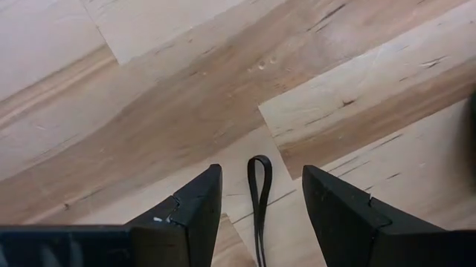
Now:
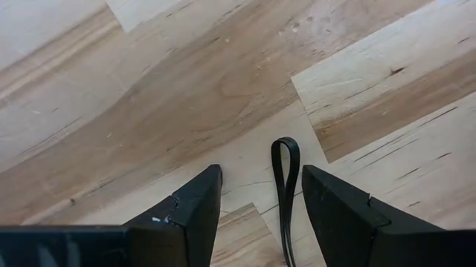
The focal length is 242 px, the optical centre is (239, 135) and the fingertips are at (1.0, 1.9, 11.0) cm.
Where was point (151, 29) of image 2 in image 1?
[142, 63]
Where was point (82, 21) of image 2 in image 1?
[86, 54]
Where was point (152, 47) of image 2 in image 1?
[142, 77]
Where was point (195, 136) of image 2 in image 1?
[176, 152]
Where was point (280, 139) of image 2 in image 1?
[256, 157]
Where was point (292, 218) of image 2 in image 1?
[265, 226]
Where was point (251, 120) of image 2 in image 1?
[224, 140]
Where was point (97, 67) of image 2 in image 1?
[96, 91]
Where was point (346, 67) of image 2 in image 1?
[305, 99]
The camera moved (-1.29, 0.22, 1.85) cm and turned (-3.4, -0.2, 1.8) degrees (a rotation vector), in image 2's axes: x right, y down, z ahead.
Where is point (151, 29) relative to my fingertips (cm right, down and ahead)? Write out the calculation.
Same point in image 1: (142, 63)
Lens distortion: small
Without the rotation = (142, 63) rotated by (3.4, 0.2, -1.8) degrees = (139, 50)
Shift in y = 50 - 29 = 21 px
Pixels from centre = 50 - 135 = -85 px
Depth = (focal length * move down - pixels from centre * move ahead) / shift = (242 * 0.22 - (-85) * 1.85) / 21 = (53.24 - (-157.25)) / 21 = 210.49 / 21 = 10.0 cm
Right of the camera = (x - centre x) * depth / focal length = (151 - 239) * 10.0 / 242 = -3.6 cm
Down from the camera = (y - centre y) * depth / focal length = (29 - 135) * 10.0 / 242 = -4.4 cm
From the fingertips = (right, down, depth) - fingertips = (-3.6, -4.4, 10.0) - (1.0, 1.9, 11.0) = (-4.6, -6.3, -1.0) cm
If I closed now, would that point be between the fingertips? no
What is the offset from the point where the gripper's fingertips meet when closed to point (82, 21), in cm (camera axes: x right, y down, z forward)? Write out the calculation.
Same point in image 1: (86, 54)
Lens distortion: small
Without the rotation = (86, 54) rotated by (3.4, 0.2, -1.8) degrees = (81, 43)
Shift in y = 43 - 21 = 22 px
Pixels from centre = 43 - 135 = -92 px
Depth = (focal length * move down - pixels from centre * move ahead) / shift = (242 * 0.22 - (-92) * 1.85) / 22 = (53.24 - (-170.2)) / 22 = 223.44 / 22 = 10.2 cm
Right of the camera ~ -6.7 cm
Down from the camera ~ -4.9 cm
From the fingertips = (right, down, depth) - fingertips = (-6.7, -4.9, 10.2) - (1.0, 1.9, 11.0) = (-7.7, -6.8, -0.8) cm
If I closed now, would that point be between the fingertips? no
